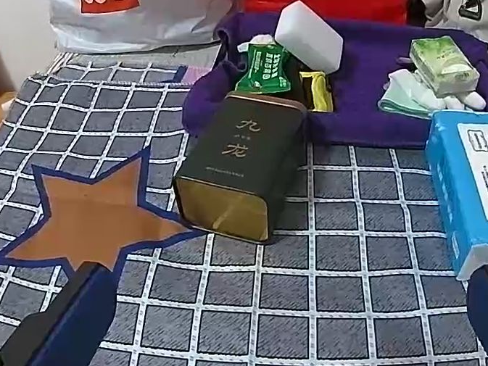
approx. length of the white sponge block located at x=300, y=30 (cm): 9.0
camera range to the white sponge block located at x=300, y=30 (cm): 47.6
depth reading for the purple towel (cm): 59.1
